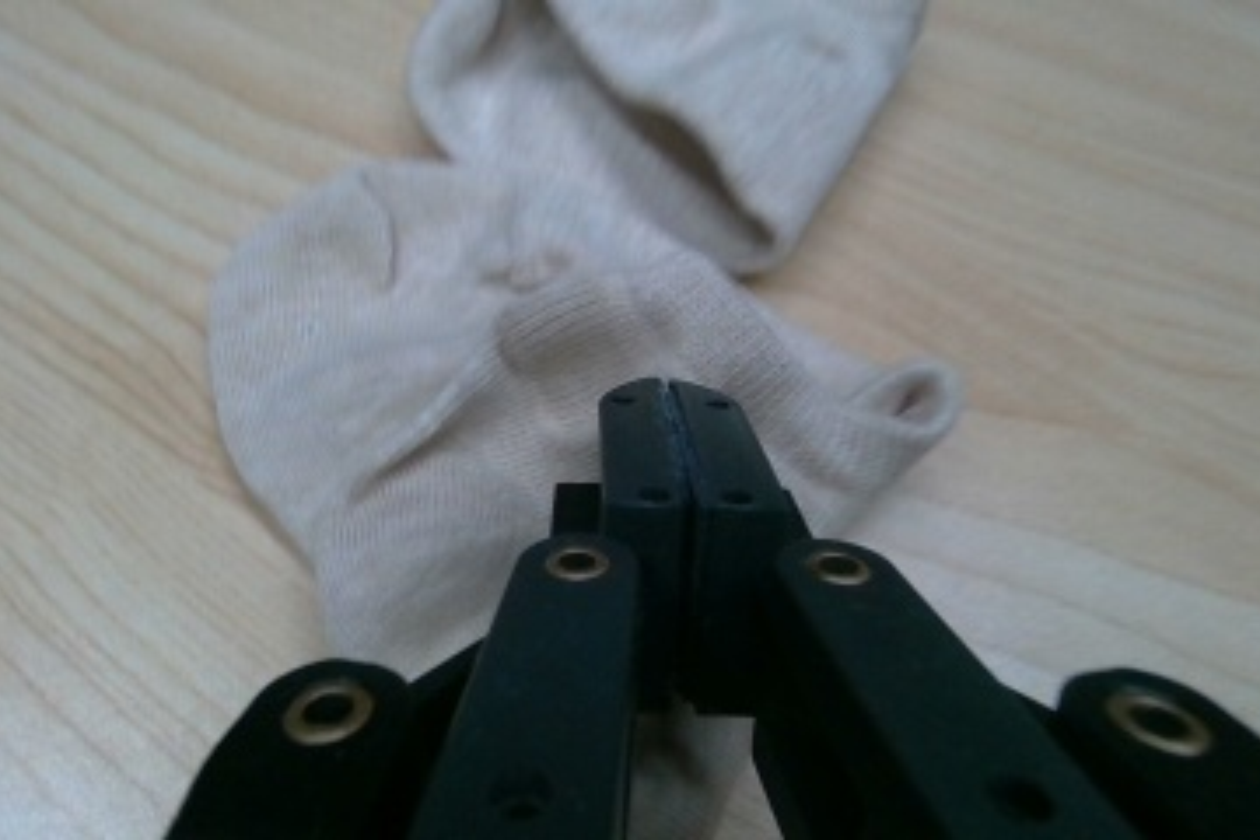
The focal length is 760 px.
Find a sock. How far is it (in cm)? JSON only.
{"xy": [698, 103], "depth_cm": 12.8}
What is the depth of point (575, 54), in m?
0.15
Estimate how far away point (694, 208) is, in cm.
14.1
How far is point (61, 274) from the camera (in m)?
0.13
